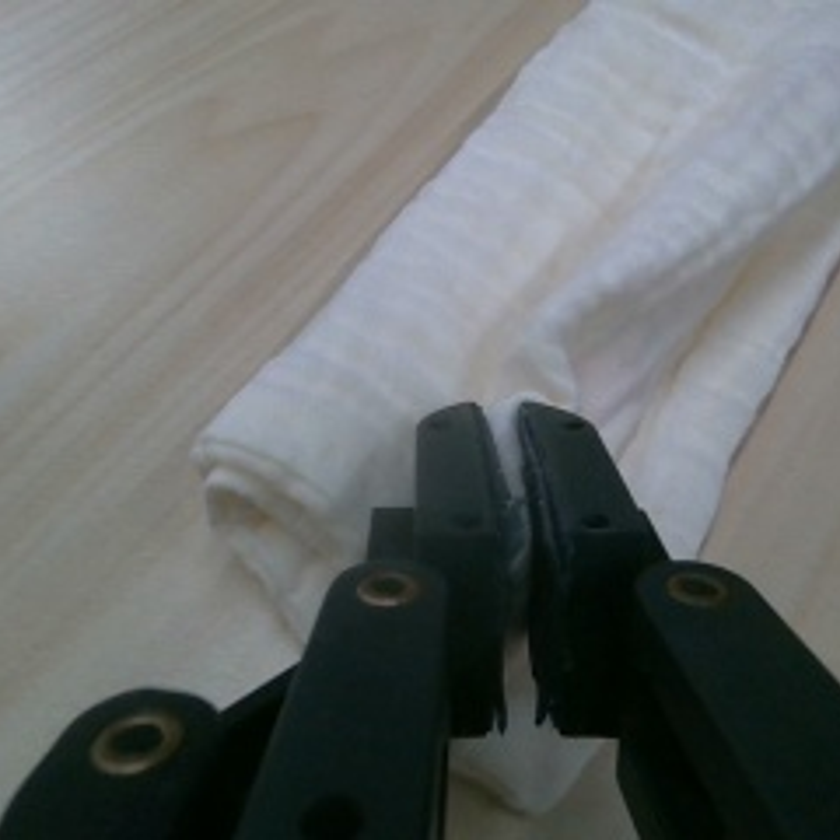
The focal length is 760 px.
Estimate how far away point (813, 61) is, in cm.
17.4
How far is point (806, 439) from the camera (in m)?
0.131
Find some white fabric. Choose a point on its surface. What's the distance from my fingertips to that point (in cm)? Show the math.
Where the fingertips would meet: pixel (492, 470), depth ≈ 11.4 cm
White fabric: pixel (663, 225), depth ≈ 13.5 cm
Ahead = object depth - fingertip depth = 13.5 - 11.4 = 2.1 cm
Right of the fingertips ≈ 3.2 cm
Down from the fingertips ≈ -4.2 cm
Straight-line distance = √(ahead² + right² + down²) = √(2.1² + 3.2² + (-4.2)²) = 5.7 cm
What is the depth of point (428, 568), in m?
0.074
